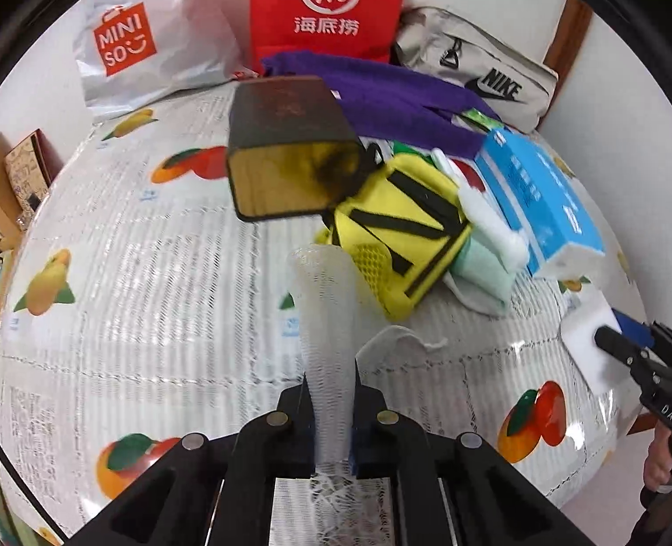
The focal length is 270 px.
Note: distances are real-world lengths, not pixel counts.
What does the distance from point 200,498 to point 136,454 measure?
96 millimetres

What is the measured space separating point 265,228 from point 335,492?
164mm

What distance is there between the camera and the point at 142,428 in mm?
100

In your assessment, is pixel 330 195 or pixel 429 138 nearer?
pixel 330 195

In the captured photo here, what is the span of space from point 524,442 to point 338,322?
0.509 ft

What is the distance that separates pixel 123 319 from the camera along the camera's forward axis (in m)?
0.128

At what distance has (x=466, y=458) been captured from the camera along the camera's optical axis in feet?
0.175

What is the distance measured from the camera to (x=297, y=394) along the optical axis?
89 mm

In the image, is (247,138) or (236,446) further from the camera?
(247,138)

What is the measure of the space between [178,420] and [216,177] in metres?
0.179

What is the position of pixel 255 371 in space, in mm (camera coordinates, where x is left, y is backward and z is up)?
(41, -128, -50)

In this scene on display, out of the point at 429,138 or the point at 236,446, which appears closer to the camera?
the point at 236,446

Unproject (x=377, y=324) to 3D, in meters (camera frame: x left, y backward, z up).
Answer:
(-0.022, -0.139, -0.027)

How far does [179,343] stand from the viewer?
0.128 m

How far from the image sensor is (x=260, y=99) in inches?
6.17

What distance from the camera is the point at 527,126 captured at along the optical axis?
39.3 cm

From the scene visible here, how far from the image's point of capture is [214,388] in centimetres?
12.0

